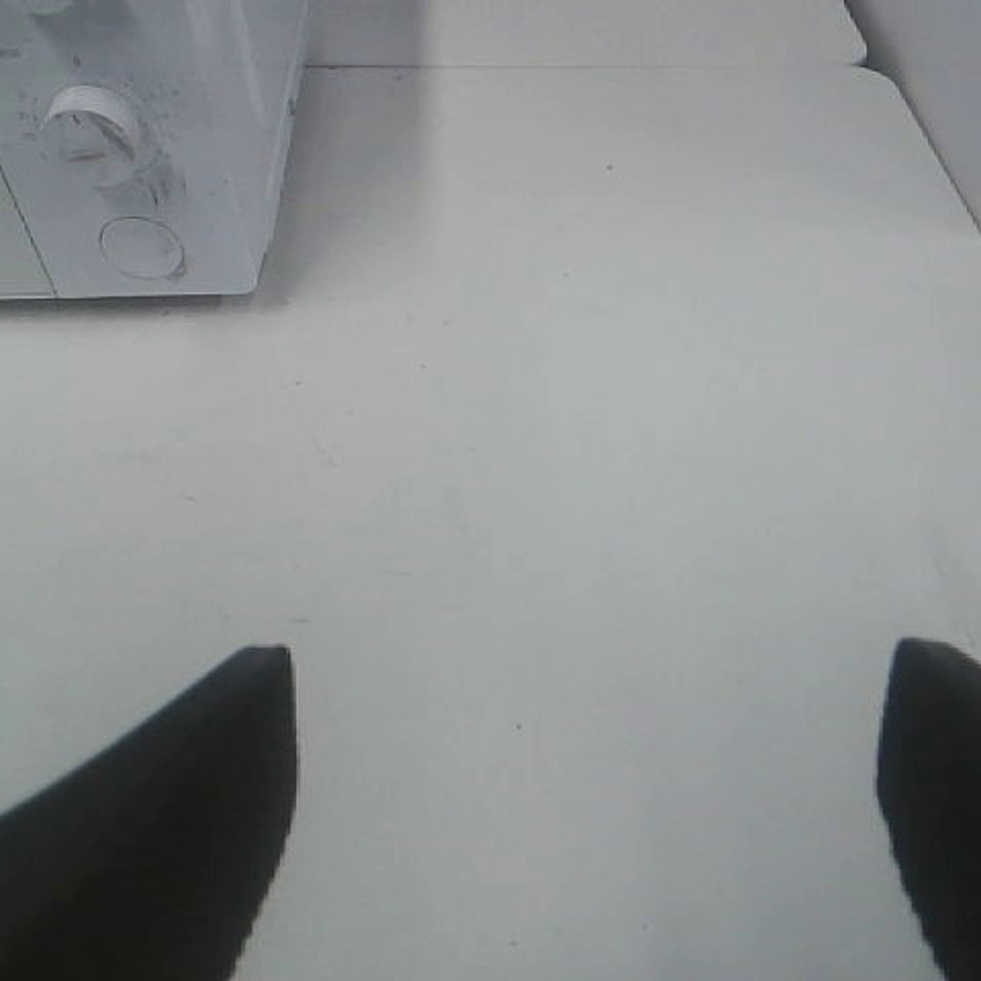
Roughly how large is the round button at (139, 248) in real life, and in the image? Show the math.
Real span ≈ 3.6 cm
Edge pixels: (101, 248), (182, 248)
Apparent span = 182 − 101 = 81 px
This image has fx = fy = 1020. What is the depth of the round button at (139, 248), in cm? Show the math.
Depth = focal length × real span / apparent span = 1020 × 3.6 / 81 = 45.3 cm
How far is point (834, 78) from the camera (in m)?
0.702
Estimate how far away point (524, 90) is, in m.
0.670
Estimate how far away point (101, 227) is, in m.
0.464
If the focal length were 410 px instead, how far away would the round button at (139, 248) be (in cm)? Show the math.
Depth = focal length × real span / apparent span = 410 × 3.6 / 81 = 18.2 cm
